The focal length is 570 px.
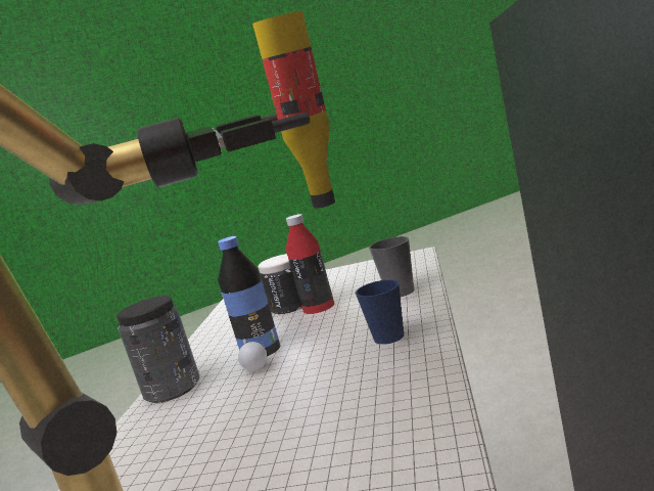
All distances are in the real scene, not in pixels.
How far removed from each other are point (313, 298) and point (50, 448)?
24.10 inches

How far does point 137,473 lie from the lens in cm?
66.8

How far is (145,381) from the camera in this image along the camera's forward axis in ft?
2.731

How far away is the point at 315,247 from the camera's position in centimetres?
103.5

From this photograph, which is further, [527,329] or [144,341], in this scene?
[527,329]

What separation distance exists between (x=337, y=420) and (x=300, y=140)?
0.335 metres

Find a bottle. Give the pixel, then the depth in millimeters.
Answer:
[308,268], 1032 millimeters

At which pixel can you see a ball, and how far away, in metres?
[252, 356], 0.846 metres

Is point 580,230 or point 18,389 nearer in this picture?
point 18,389

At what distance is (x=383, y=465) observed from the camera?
0.562 metres

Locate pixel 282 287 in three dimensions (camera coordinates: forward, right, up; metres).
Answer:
(1.076, -0.085, -0.081)

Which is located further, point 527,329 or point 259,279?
point 527,329

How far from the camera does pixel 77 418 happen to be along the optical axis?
48.6 centimetres

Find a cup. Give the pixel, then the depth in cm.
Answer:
(382, 310), 81.9 cm

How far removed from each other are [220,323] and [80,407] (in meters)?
0.651

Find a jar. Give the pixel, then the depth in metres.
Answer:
[279,284], 1.075 metres

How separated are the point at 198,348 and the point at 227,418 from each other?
311 millimetres

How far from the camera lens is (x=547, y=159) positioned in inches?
36.61

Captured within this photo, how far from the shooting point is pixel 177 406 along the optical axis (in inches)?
32.13

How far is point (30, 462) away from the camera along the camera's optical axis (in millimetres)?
2423

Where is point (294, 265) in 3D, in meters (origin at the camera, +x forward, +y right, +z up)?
(1.038, -0.059, -0.037)
